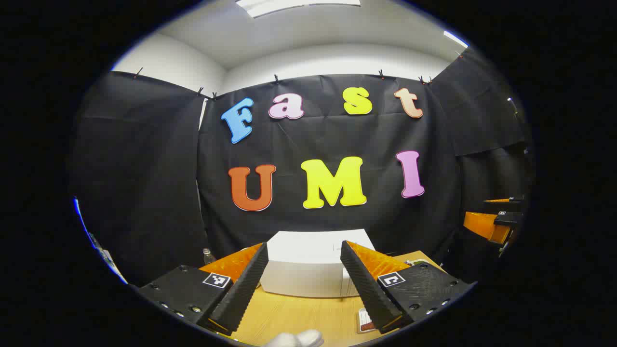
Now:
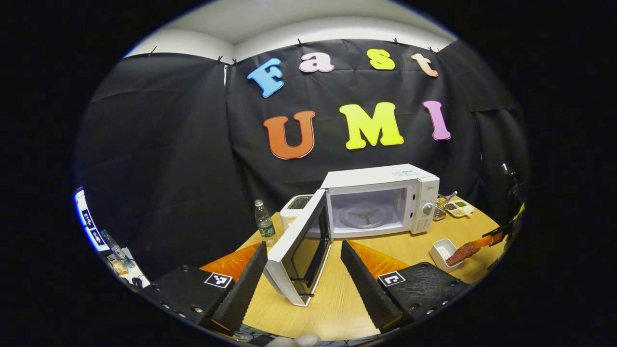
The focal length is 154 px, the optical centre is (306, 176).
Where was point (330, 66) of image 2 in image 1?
[300, 112]
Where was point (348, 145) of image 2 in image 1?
[305, 204]
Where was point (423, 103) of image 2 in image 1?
[397, 155]
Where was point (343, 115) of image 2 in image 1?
[304, 172]
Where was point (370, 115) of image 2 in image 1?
[332, 173]
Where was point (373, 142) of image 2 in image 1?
[332, 202]
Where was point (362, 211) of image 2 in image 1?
hidden
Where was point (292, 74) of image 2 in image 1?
[261, 119]
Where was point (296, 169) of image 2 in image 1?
[254, 221]
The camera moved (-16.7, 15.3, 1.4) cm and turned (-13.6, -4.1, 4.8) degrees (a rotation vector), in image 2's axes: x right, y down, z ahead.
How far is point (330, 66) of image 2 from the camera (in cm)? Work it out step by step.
In image 1: (300, 112)
Lens distortion: too large to triangulate
Depth by eye ≈ 71.1 cm
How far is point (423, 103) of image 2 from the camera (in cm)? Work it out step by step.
In image 1: (397, 155)
Lens distortion: too large to triangulate
Depth by eye ≈ 62.7 cm
